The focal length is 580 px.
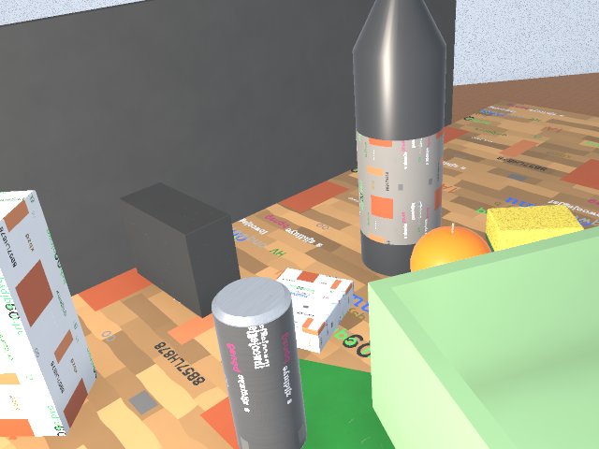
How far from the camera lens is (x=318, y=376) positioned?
49.6 cm

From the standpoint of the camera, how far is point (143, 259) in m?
0.64

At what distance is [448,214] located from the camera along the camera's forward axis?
0.73 metres

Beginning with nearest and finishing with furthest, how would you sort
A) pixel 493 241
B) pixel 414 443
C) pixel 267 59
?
pixel 414 443, pixel 493 241, pixel 267 59

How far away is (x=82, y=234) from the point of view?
762mm

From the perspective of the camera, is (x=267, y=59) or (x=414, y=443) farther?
(x=267, y=59)

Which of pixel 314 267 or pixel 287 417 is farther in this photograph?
pixel 314 267

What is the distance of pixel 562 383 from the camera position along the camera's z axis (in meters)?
0.46

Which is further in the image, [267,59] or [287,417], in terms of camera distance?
[267,59]

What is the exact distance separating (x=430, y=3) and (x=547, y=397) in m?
0.84

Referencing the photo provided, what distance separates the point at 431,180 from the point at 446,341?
0.19m

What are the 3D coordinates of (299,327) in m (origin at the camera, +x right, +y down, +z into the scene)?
(0.000, 0.093, 0.518)

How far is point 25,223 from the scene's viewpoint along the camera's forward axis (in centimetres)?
41.9

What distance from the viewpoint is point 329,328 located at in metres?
0.54

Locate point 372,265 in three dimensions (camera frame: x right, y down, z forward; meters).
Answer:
(0.080, 0.045, 0.630)

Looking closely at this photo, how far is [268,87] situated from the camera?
35.02 inches

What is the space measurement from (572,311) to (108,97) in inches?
22.84

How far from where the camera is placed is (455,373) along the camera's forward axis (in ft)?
1.04

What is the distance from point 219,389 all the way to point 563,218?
1.327 feet

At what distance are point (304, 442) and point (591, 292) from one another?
253 millimetres

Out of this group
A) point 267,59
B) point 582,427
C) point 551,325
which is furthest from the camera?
point 267,59

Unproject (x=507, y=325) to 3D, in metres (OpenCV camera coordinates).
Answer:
(0.161, 0.079, 0.445)

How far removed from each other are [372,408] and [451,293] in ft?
0.39
